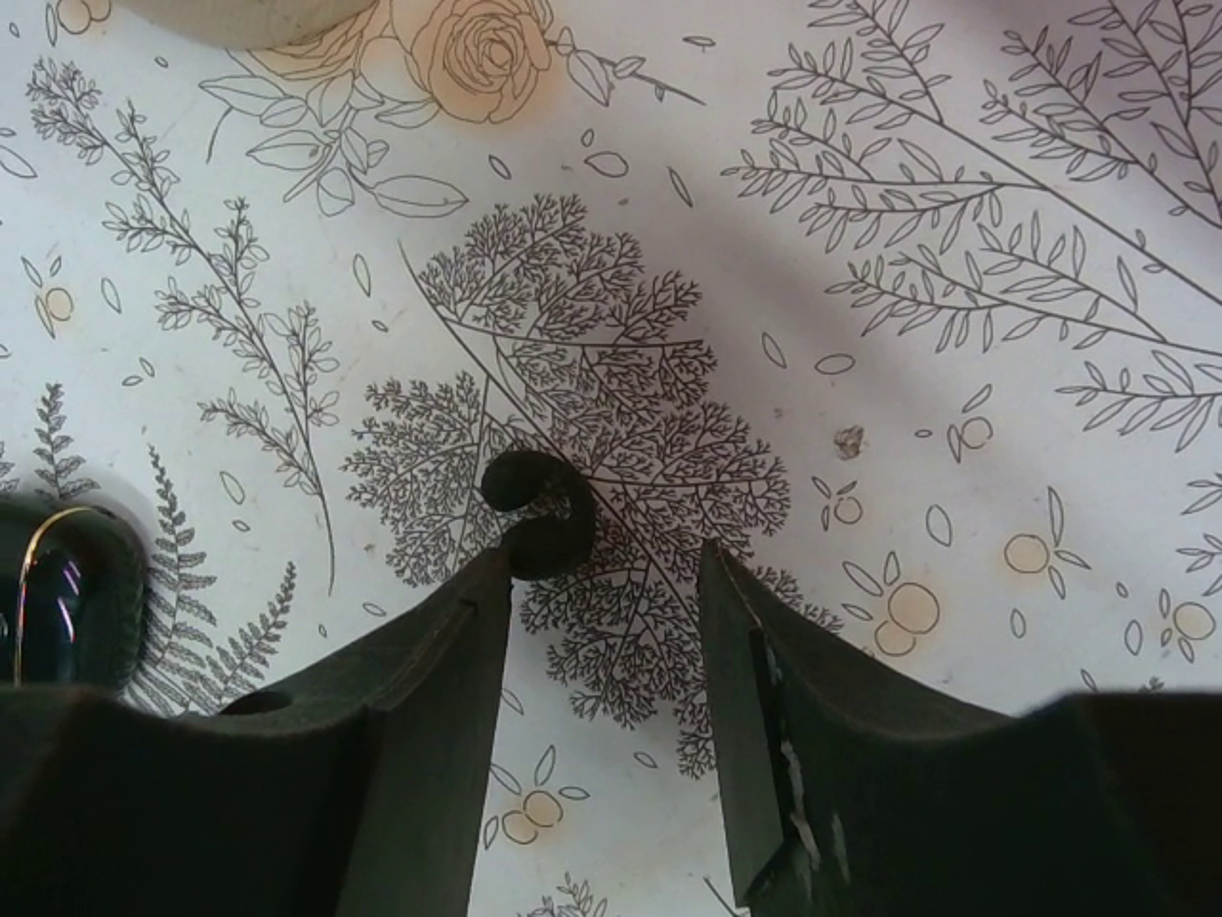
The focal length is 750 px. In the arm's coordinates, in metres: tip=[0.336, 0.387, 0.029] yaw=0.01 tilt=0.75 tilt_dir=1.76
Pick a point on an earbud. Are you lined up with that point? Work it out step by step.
Earbud: at (548, 545)
Going straight down, the gripper lands at: (615, 548)
Offset right in the picture ≈ -0.015 m
Offset up in the picture ≈ 0.000 m
Picture right, in the arm's axes = (cos(yaw), sin(yaw)) = (cos(0.01), sin(0.01)) = (1.000, 0.010)
Picture up, in the arm's axes = (-sin(yaw), cos(yaw)) = (-0.010, 1.000)
Move = offset right × picture right + offset up × picture up = -0.015 × (1.000, 0.010) + 0.000 × (-0.010, 1.000) = (-0.015, 0.000) m
Target = tip + move = (0.336, 0.387) + (-0.015, 0.000) = (0.321, 0.387) m
Length of the move = √((-0.015)² + 0.000²) = 0.015 m
Lined up (within 0.02 m)? 0.015 < 0.02, so yes
